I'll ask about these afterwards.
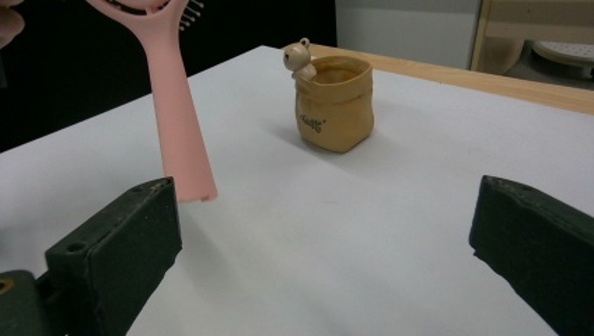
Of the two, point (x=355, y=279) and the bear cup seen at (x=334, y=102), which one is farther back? the bear cup seen at (x=334, y=102)
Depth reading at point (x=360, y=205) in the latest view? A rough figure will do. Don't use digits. two hundred fifty-five millimetres
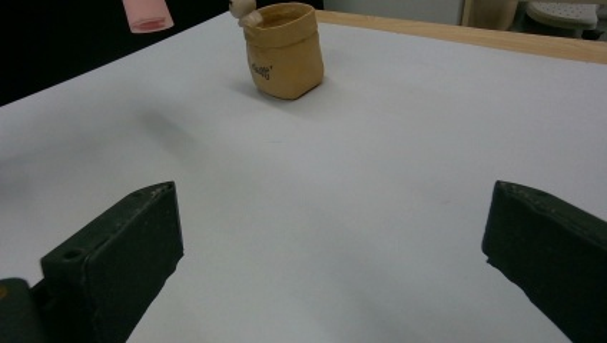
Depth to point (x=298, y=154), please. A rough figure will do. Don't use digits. two hundred sixty-one millimetres
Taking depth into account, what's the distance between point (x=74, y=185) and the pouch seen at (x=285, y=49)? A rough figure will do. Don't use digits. two hundred thirty-six millimetres
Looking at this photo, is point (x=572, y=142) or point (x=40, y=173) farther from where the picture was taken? point (x=40, y=173)
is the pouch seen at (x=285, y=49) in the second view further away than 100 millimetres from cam yes
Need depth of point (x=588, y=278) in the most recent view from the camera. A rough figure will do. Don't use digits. sixty-four millimetres
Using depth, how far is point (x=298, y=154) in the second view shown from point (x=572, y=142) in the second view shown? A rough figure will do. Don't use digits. one hundred ninety-seven millimetres
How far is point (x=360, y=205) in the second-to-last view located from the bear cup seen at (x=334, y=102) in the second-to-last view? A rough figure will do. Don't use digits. ninety-six millimetres
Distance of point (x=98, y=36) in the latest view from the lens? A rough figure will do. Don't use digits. eight hundred three millimetres
